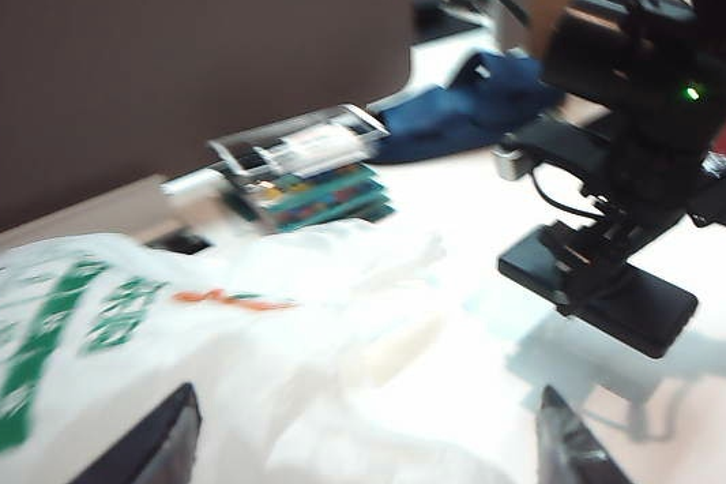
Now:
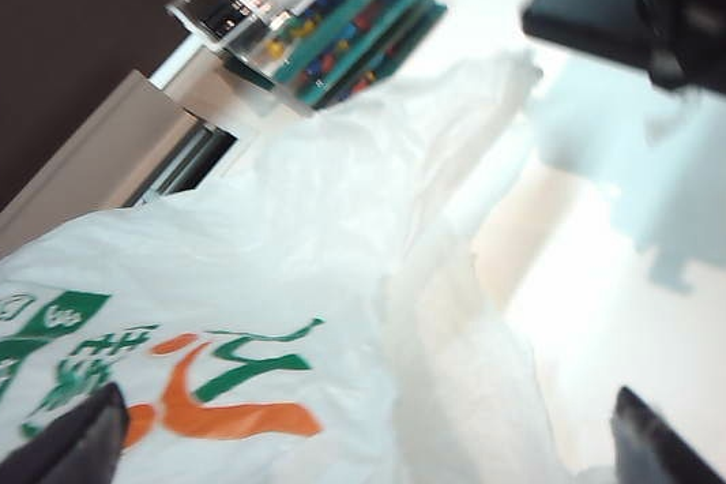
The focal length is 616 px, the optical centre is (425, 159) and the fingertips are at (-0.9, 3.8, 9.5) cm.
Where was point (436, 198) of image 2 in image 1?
[363, 293]
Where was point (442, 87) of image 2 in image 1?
[386, 234]
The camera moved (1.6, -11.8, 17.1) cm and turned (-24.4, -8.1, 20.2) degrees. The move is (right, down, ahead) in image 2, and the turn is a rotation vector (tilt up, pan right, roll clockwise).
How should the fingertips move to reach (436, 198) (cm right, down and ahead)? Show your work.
Match in image 1: (363, 293)
Lens distortion: small
With the camera's turn undone = (363, 293) rotated by (24.4, 8.1, -20.2) degrees = (453, 29)
Parallax in y = 29 − 198 = -169 px
Pixels from centre = 29 − 159 = -130 px
Depth = (focal length × move down − pixels from centre × move ahead) / parallax = (616 × (-11.8) − (-130) × 17.1) / (-169) = (-7268.8 − (-2223)) / (-169) = -5045.8 / (-169) = 29.9 cm
Right of the camera = (x − centre x) × depth / focal length = (436 − 425) × 29.9 / 616 = 0.5 cm
Down from the camera = (y − centre y) × depth / focal length = (198 − 159) × 29.9 / 616 = 1.9 cm
From the fingertips = (right, down, depth) − fingertips = (0.5, 1.9, 29.9) − (-0.9, 3.8, 9.5) = (1.4, -1.9, 20.4) cm
Between the fingers? no
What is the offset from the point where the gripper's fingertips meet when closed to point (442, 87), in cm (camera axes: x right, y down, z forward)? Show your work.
Match in image 1: (386, 234)
Lens distortion: small
With the camera's turn undone = (386, 234) rotated by (24.4, 8.1, -20.2) degrees = (455, -36)
Parallax in y = -36 − 87 = -123 px
Pixels from centre = -36 − 159 = -195 px
Depth = (focal length × move down − pixels from centre × move ahead) / parallax = (616 × (-11.8) − (-195) × 17.1) / (-123) = (-7268.8 − (-3334.5)) / (-123) = -3934.3 / (-123) = 32.0 cm
Right of the camera = (x − centre x) × depth / focal length = (442 − 425) × 32.0 / 616 = 0.9 cm
Down from the camera = (y − centre y) × depth / focal length = (87 − 159) × 32.0 / 616 = -3.7 cm
From the fingertips = (right, down, depth) − fingertips = (0.9, -3.7, 32.0) − (-0.9, 3.8, 9.5) = (1.8, -7.5, 22.5) cm
Between the fingers? no
